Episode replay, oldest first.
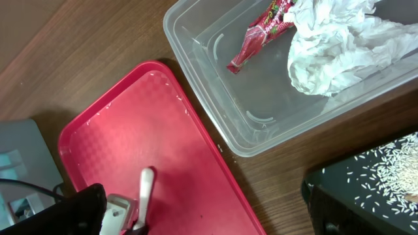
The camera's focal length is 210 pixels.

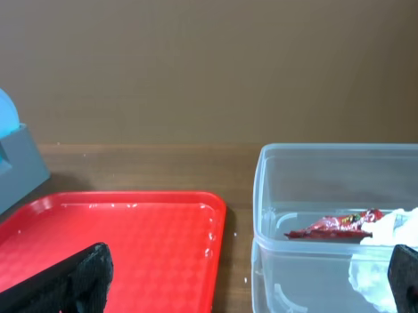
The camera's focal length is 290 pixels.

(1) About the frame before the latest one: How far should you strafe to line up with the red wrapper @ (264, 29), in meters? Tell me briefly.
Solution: Something like 0.08 meters right.
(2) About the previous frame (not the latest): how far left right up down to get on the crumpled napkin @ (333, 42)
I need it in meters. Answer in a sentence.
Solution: Move the gripper 0.15 meters right and 0.05 meters up.
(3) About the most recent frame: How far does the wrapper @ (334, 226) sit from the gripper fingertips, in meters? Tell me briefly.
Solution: Something like 0.29 meters.
